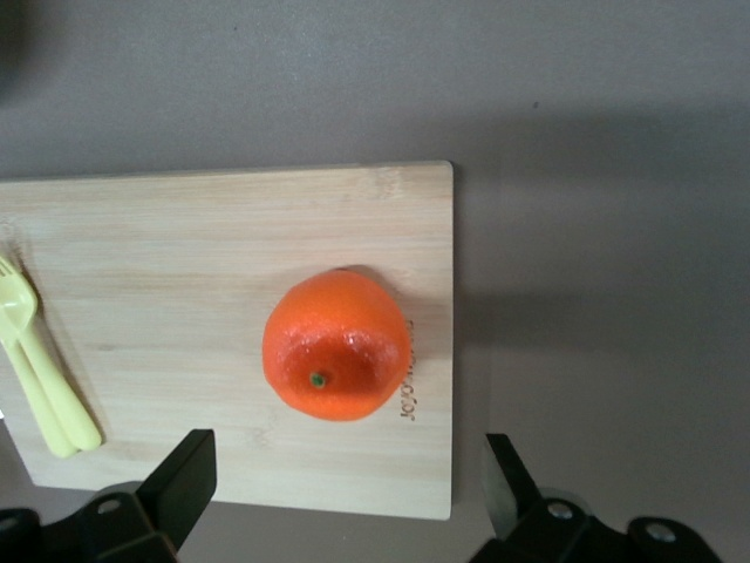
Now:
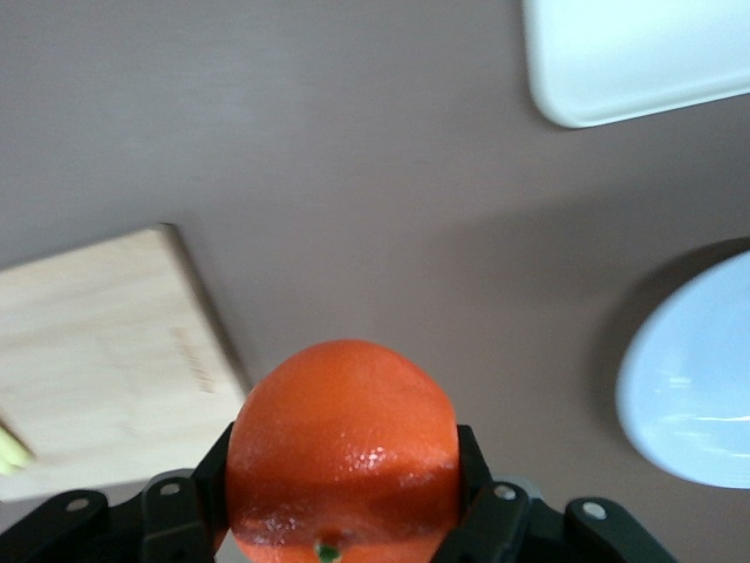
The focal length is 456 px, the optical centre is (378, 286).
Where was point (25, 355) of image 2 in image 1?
[149, 305]
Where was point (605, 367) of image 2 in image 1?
out of view
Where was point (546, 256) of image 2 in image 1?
out of view
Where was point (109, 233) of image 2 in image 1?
[353, 156]
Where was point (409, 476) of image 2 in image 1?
moved
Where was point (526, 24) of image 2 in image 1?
out of view
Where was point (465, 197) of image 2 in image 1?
out of view
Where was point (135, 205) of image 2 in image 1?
[416, 123]
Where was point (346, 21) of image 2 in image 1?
out of view
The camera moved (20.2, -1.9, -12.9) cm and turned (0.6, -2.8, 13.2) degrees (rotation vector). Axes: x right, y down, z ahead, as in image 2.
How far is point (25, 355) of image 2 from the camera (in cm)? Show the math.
Same point in image 1: (149, 305)
Lens distortion: small
Corrected for the turn = (149, 305) rotated by (-0.6, 2.8, -13.2) degrees = (186, 357)
Shift in x = 186 − 25 = 161 px
Pixels from centre = 186 − 378 = -192 px
Depth = (focal length × move right − pixels from centre × move ahead) / shift = (456 × 20.2 − (-192) × (-12.9)) / 161 = (9211.2 − 2476.8) / 161 = 6734.4 / 161 = 41.8 cm
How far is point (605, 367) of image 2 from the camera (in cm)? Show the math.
Same point in image 1: out of view, so can't triangulate
Depth by eye ≈ 37.6 cm
